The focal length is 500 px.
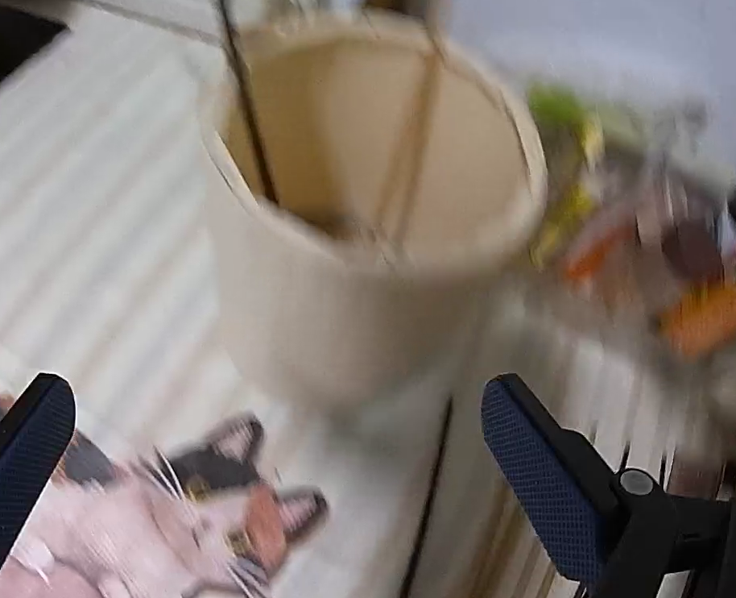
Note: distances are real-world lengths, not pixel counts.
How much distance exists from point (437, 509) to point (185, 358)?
0.684 ft

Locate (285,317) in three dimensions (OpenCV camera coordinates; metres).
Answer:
(-0.036, 0.008, 0.212)

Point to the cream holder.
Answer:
(377, 248)

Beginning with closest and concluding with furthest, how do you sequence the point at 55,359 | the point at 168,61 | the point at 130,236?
1. the point at 55,359
2. the point at 130,236
3. the point at 168,61

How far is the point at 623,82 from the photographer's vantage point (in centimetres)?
33.4

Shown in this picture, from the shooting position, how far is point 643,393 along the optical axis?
15.80 inches

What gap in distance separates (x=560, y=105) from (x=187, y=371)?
0.335 metres

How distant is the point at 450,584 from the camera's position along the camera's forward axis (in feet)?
1.000

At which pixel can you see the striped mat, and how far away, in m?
(47, 200), 0.351 m

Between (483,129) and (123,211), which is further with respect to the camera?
(123,211)

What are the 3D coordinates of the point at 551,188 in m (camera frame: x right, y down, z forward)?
(0.138, -0.076, 0.342)

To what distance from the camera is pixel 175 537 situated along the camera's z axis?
278 millimetres

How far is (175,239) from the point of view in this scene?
36.6 cm

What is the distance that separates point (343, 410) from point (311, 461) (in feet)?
0.138

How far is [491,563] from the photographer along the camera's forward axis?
0.316 metres

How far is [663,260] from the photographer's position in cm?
32.9

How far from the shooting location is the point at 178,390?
0.319m

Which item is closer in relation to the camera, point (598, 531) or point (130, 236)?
point (598, 531)

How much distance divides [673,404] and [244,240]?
0.431 m
